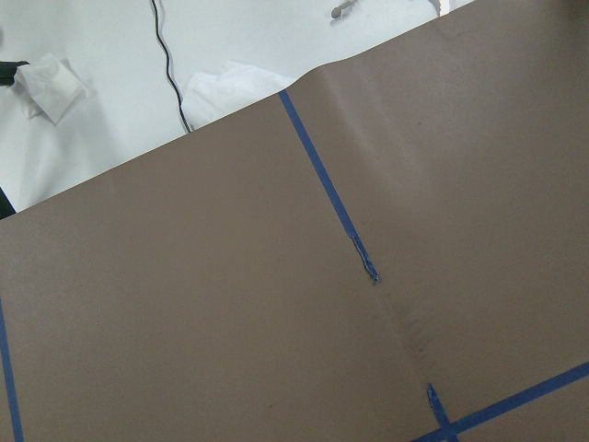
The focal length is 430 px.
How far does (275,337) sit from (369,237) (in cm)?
14.1

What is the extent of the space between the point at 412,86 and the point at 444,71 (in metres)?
0.04

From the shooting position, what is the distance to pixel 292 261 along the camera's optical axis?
0.45 meters

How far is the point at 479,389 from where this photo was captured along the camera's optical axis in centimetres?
38.9

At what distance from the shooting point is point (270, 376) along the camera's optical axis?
1.389 ft

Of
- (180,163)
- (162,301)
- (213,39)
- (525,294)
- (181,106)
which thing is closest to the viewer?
(525,294)

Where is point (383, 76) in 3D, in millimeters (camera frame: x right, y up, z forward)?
(103, 172, 501)

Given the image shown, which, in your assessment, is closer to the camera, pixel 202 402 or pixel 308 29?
pixel 202 402

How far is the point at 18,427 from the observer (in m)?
0.45

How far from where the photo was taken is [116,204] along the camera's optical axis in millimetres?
511

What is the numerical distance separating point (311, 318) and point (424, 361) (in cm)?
11.5

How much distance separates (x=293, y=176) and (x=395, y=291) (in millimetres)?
168

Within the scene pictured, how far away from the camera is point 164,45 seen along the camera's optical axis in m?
0.70

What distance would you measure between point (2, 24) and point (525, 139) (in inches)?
35.38

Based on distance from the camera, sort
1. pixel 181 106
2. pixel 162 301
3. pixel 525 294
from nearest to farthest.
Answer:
pixel 525 294 < pixel 162 301 < pixel 181 106

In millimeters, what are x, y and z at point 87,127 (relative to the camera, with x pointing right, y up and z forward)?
(-323, 150, 668)

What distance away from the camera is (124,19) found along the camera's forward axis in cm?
73.6

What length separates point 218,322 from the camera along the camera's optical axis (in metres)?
0.45

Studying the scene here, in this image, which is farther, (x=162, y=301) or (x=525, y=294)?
(x=162, y=301)

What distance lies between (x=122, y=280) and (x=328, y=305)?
232 millimetres

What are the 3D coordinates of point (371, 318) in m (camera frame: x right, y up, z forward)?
(0.075, -0.093, 0.423)

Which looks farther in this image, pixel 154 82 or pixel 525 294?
pixel 154 82

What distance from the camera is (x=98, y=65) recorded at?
71.2cm
